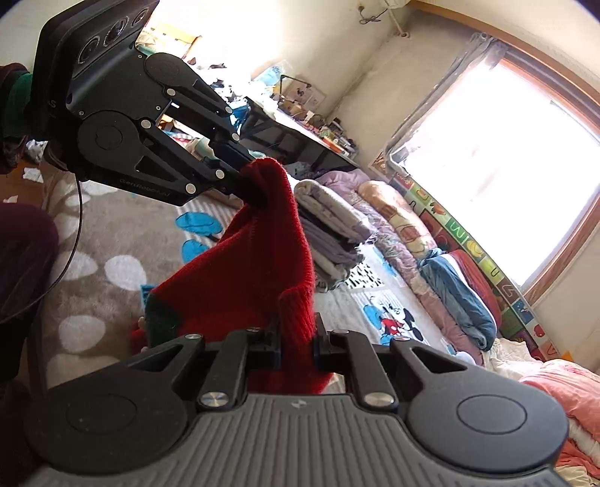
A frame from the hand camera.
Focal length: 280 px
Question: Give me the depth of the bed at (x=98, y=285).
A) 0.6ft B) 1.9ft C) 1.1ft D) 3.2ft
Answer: C)

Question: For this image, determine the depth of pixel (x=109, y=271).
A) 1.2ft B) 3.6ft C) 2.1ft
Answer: A)

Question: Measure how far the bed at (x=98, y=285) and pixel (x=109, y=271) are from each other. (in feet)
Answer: 0.1ft

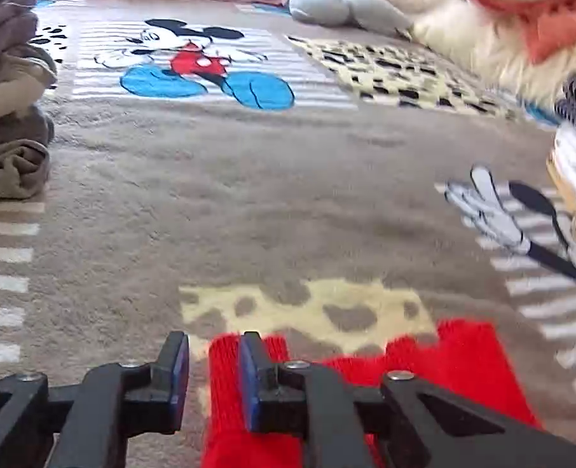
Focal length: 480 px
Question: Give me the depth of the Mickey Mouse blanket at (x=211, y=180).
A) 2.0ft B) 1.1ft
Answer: B)

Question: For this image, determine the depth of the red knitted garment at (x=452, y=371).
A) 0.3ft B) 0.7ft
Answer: B)

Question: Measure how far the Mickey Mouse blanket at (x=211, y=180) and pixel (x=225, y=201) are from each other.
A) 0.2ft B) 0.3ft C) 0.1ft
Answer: C)

